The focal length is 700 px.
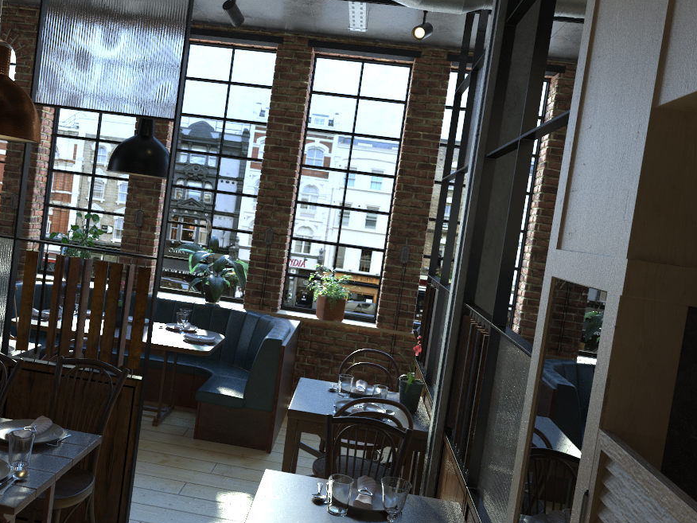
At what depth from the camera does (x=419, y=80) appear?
6.18 metres

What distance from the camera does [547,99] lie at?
6418 mm

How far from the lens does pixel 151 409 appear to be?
17.7 ft

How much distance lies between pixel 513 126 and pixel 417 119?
3.05m

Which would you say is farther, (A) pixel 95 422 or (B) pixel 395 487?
(A) pixel 95 422

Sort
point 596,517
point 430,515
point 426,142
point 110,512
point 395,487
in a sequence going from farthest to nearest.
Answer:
1. point 426,142
2. point 110,512
3. point 430,515
4. point 395,487
5. point 596,517

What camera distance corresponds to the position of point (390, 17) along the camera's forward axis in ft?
18.0

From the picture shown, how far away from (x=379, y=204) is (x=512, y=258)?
4.04m

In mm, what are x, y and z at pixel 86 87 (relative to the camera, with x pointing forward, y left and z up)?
(3271, 1267, 839)

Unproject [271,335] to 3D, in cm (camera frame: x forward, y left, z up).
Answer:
(510, 56, -54)

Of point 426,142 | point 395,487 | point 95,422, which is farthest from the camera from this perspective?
point 426,142

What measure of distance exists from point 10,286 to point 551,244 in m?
2.60

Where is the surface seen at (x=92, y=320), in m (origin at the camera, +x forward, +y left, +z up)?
(3.31, 1.24, -0.29)

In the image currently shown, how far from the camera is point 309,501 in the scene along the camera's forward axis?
2480mm

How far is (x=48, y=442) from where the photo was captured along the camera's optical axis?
2.60m

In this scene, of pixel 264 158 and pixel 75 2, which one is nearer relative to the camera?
pixel 75 2

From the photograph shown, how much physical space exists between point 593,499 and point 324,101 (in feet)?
18.1

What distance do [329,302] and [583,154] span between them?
15.0ft

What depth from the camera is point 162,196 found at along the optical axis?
6.36m

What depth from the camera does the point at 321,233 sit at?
21.5 feet

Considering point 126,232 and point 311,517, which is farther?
point 126,232

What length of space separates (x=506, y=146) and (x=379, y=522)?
57.2 inches

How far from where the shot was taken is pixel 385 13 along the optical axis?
211 inches
